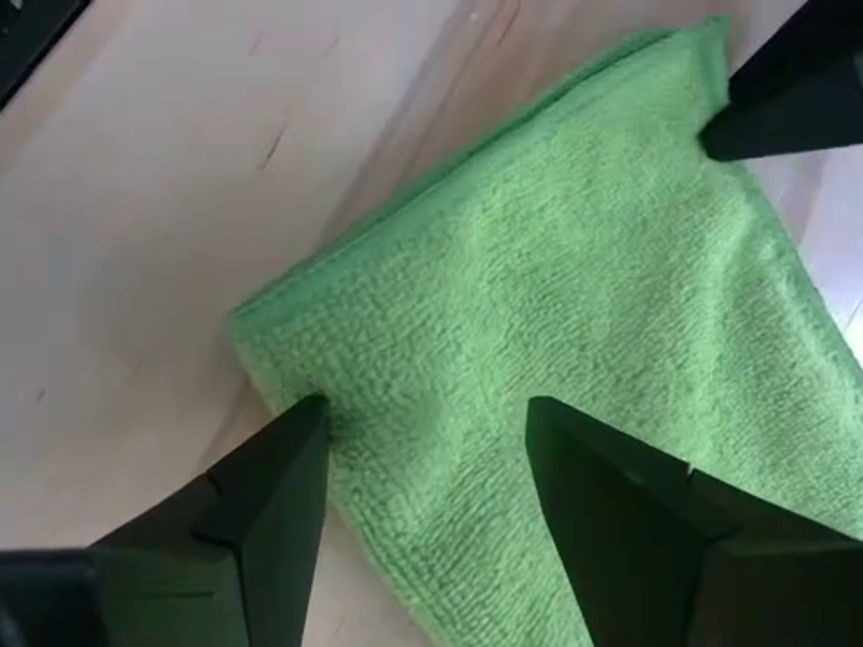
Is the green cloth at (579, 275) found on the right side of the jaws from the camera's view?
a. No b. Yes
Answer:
b. Yes
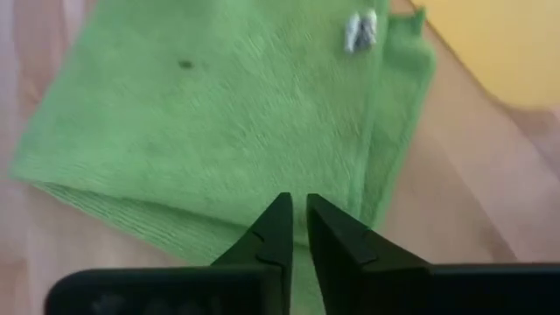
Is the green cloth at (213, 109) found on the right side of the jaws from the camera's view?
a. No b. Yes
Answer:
a. No
